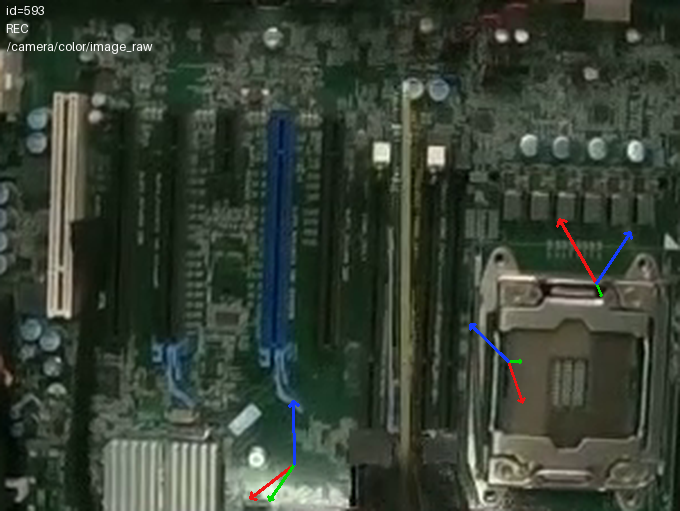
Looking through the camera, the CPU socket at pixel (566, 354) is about 35.1 cm away.
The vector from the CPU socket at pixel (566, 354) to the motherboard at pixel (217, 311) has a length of 13.8 cm.
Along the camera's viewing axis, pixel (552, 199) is 34.5 cm out.
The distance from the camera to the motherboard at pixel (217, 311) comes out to 35.5 cm.
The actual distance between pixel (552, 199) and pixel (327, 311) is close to 9.8 cm.
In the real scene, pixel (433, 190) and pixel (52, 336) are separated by 15.9 cm, point to point.
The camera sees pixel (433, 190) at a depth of 34.5 cm.
